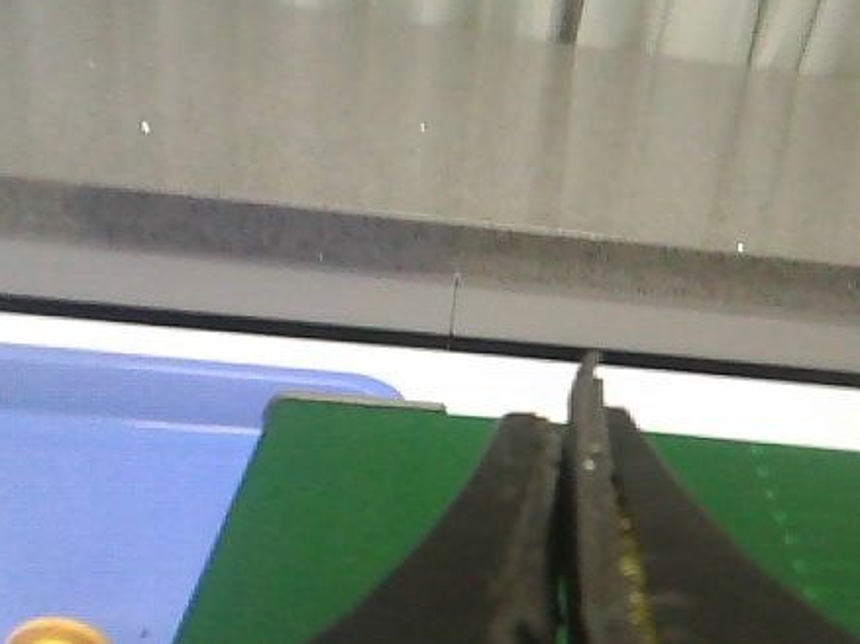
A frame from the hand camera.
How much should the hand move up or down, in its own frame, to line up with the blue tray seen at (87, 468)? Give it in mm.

187 down

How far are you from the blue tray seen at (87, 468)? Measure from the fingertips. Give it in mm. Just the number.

422

